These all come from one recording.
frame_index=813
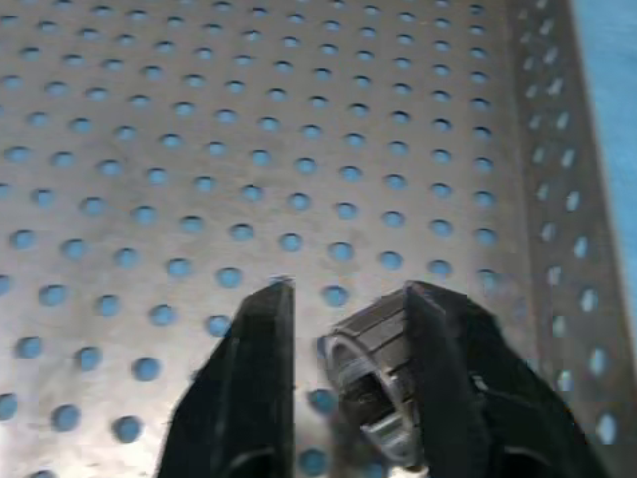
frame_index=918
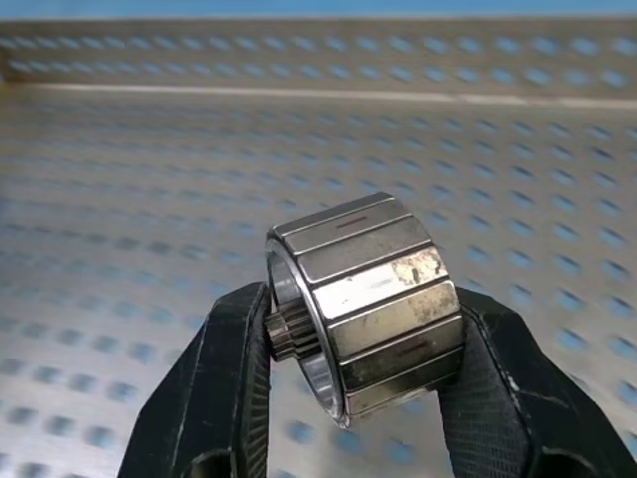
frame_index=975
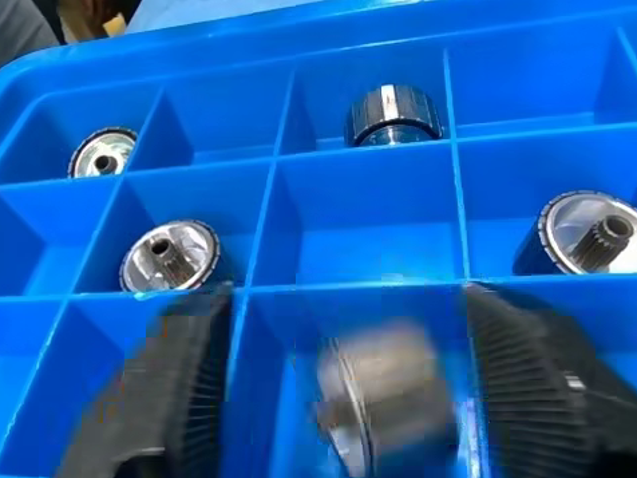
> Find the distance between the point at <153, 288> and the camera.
14.6cm
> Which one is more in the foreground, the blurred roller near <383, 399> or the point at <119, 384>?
the point at <119, 384>
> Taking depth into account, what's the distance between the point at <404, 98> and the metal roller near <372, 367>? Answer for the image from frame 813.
11.6cm
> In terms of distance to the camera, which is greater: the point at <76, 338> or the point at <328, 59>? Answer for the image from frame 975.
the point at <328, 59>
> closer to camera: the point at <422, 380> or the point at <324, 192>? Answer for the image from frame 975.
the point at <422, 380>
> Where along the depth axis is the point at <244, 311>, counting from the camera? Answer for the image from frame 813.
8.7cm
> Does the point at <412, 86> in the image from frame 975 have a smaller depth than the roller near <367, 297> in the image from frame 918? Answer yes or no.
no
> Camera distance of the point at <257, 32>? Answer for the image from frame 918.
24.3cm
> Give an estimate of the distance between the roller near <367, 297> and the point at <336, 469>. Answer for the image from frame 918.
7.9cm
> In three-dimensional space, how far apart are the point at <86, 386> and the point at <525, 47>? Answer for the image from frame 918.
21.1cm
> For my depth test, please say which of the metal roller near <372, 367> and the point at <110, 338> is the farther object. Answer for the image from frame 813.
the point at <110, 338>
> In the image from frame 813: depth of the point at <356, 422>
12.2cm
